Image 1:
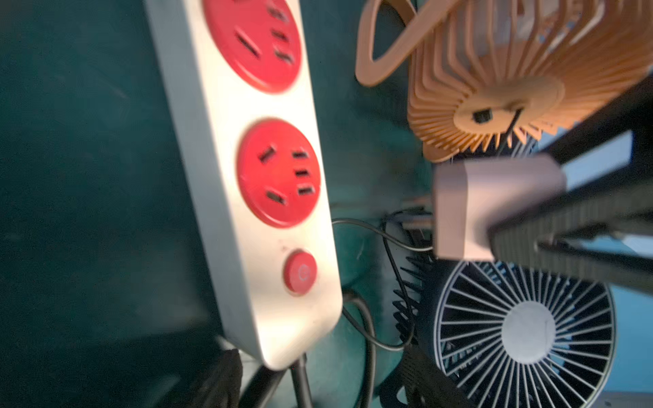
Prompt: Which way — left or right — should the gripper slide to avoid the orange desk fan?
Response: Left.

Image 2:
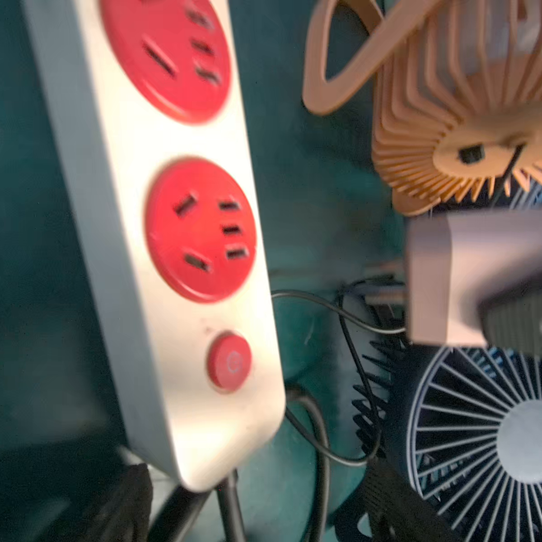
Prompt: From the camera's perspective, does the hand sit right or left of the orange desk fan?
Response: Left.

